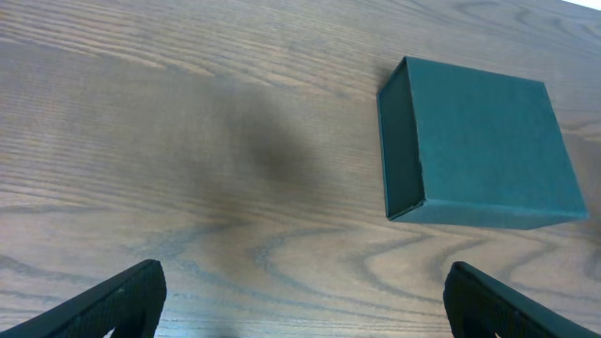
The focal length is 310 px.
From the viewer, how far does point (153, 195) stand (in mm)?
317

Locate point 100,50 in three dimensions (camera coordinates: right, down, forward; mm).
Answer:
(-243, -143, 363)

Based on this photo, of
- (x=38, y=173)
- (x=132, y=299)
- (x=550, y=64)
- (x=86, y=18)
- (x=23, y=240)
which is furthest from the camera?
(x=550, y=64)

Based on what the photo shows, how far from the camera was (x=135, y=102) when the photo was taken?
0.349 m

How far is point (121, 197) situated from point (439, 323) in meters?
0.367

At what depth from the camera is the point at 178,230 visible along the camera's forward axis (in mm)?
310

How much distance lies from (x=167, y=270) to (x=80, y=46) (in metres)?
0.287

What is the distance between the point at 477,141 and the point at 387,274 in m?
0.178

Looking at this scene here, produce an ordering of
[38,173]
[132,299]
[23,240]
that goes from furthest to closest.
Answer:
[38,173], [23,240], [132,299]

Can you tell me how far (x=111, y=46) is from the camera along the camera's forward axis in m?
0.368

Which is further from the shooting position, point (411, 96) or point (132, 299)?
point (411, 96)

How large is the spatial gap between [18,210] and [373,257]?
0.359m

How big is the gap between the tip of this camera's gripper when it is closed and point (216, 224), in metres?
0.244

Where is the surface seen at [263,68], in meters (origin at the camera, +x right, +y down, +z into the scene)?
(-0.052, -0.135, 0.406)

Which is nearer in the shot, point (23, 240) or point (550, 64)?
point (23, 240)

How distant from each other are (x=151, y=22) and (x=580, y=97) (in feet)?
2.315

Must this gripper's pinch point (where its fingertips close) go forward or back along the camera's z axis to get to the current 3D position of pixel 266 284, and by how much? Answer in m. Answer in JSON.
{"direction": "forward", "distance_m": 0.215}

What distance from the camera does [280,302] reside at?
307 mm

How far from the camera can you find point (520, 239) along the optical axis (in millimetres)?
398

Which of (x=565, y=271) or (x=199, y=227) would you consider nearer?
(x=199, y=227)

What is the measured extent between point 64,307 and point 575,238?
56.1 cm

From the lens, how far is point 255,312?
0.982ft

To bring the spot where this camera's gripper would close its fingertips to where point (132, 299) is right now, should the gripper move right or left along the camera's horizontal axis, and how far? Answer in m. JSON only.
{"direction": "left", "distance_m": 0.044}

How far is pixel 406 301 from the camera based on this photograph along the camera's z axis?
13.21 inches

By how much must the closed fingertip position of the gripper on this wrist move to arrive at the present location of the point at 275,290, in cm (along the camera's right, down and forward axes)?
(-2.7, 9.0, 21.5)

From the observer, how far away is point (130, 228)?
11.86 inches

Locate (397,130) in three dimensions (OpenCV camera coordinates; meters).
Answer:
(0.113, -0.046, 0.363)
